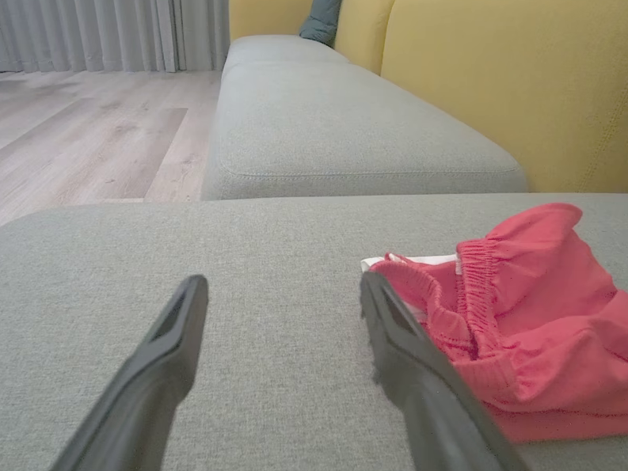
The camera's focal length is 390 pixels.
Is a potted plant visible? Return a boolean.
False
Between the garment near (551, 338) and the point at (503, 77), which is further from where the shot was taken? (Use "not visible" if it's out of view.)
The point at (503, 77).
